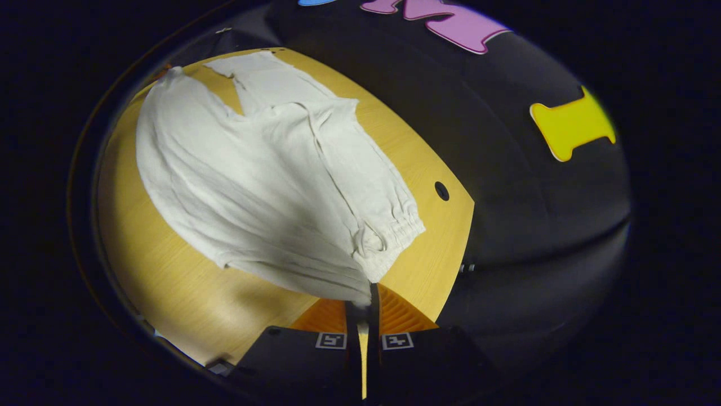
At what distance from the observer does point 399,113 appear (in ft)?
1.484

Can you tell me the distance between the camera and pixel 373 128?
0.366m

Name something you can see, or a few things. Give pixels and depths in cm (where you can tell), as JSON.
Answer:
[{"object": "trousers", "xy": [270, 186]}, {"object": "table", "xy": [169, 293]}, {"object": "waist", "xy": [394, 237], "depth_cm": 26.6}]

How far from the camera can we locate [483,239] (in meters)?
0.515

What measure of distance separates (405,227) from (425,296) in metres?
0.135

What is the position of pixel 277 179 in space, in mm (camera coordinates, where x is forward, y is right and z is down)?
(206, -104, -41)

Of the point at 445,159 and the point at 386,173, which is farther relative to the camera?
the point at 445,159

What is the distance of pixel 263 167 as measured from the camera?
0.657 feet

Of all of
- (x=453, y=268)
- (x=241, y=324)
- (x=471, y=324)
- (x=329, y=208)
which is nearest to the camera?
(x=241, y=324)

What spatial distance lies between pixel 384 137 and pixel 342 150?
0.138m

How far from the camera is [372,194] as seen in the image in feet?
0.929

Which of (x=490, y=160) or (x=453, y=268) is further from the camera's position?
(x=490, y=160)

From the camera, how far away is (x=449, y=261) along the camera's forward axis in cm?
30.7

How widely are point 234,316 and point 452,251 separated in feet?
1.242

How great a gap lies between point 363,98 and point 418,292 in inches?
20.78

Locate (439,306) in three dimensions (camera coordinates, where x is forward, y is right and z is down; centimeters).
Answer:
(24.9, 13.6, 19.5)

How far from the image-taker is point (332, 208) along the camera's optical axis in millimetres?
238

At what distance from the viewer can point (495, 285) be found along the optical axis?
16.30 inches
